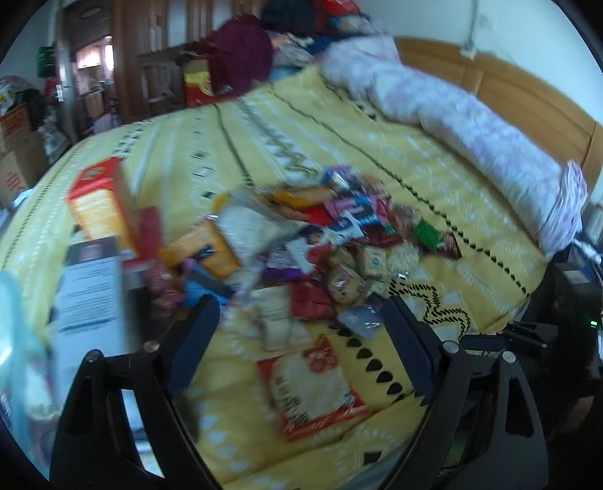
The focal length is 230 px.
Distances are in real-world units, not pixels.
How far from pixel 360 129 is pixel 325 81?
60.6cm

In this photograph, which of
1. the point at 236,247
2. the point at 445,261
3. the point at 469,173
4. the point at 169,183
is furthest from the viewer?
the point at 469,173

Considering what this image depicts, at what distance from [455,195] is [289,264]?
0.462 meters

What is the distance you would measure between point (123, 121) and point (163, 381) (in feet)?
7.150

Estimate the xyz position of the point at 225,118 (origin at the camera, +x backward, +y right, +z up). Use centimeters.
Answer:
(-78.9, -28.3, 47.7)

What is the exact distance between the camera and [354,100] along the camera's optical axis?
0.876 meters

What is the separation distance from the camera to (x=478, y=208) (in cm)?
43.3

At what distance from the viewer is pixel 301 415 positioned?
16.3 cm

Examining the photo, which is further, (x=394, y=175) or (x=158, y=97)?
(x=158, y=97)

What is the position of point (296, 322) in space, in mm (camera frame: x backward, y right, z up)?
(-244, -1, -91)

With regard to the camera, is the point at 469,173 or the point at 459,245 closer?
the point at 459,245

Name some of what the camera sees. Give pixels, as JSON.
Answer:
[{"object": "doorway", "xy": [94, 74]}, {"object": "wooden headboard", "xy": [509, 86]}]

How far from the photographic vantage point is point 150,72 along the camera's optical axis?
46.07 inches

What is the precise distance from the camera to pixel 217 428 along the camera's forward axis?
0.514ft

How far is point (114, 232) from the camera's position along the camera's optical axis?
0.240m

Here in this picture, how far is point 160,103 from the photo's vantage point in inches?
53.72

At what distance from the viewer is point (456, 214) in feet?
1.399

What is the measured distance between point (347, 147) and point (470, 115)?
1.524ft
